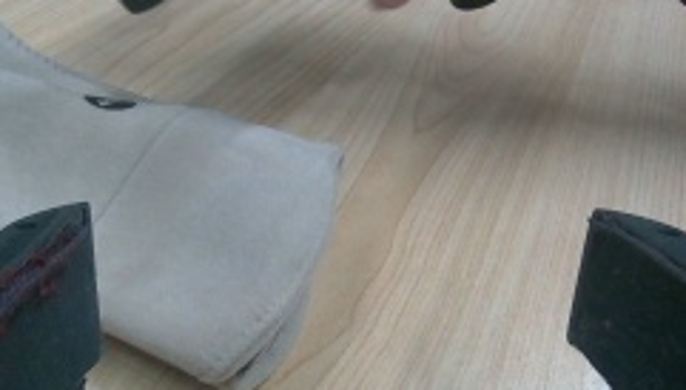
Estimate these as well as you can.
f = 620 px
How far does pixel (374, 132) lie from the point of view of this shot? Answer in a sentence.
The estimated depth of pixel (374, 132) from the camera is 23.9 centimetres.
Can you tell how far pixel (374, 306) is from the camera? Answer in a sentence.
Seen from the camera, pixel (374, 306) lies at a depth of 17.5 centimetres.
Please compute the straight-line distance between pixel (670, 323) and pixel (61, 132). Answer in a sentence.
The segment joining pixel (670, 323) and pixel (61, 132) has a length of 15.5 centimetres.
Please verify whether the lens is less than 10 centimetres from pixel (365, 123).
Nope.
